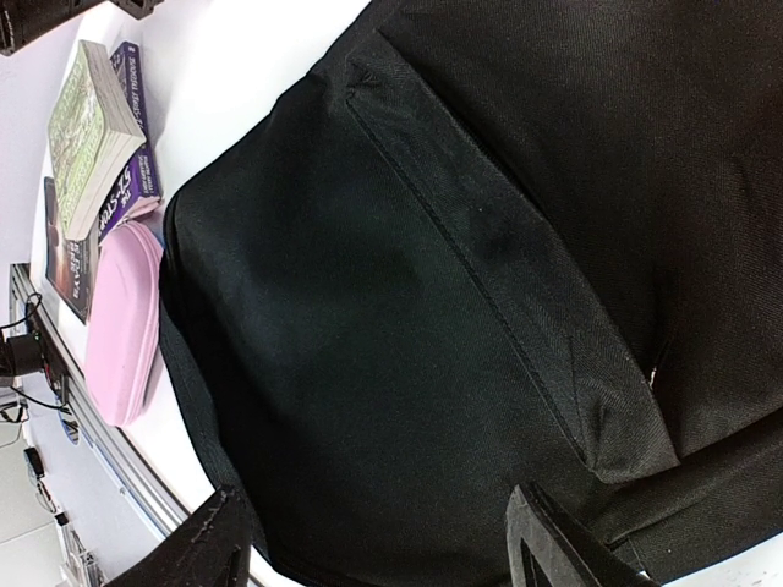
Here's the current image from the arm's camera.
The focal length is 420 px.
In the camera image, does the purple book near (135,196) fail to be on the gripper's right?
Yes
To turn away from the purple book, should the wrist camera pan left or right?
Right
